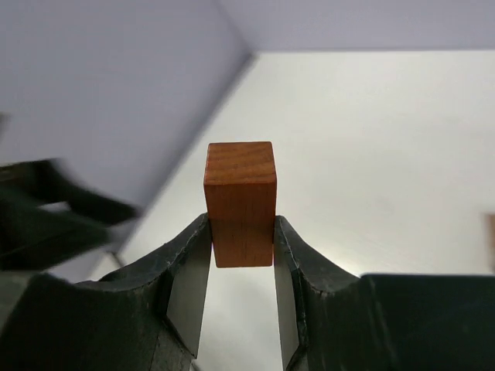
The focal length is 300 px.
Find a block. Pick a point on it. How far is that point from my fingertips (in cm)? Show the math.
Where the fingertips would meet: at (242, 222), depth ≈ 14.9 cm
Block: at (240, 173), depth ≈ 12.6 cm
Ahead = object depth - fingertip depth = 12.6 - 14.9 = -2.3 cm
Right of the fingertips ≈ 0.0 cm
Down from the fingertips ≈ -2.3 cm
Total distance = sqrt(ahead^2 + right^2 + down^2) = sqrt((-2.3)^2 + 0.0^2 + (-2.3)^2) = 3.3 cm
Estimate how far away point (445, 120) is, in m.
0.45
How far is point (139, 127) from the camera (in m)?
0.80
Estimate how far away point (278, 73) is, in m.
0.71
